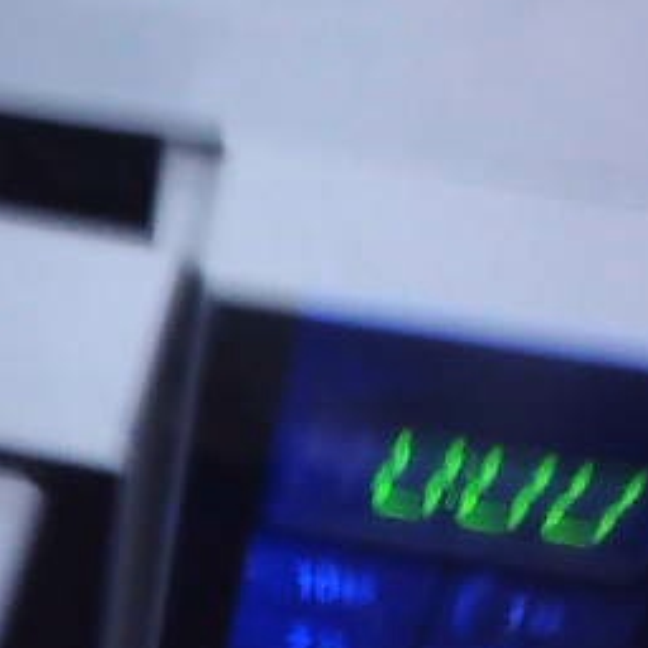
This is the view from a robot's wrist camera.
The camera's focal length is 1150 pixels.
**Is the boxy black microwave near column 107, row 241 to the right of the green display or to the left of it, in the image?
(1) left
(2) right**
1

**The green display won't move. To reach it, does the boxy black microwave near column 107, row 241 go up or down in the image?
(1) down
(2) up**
1

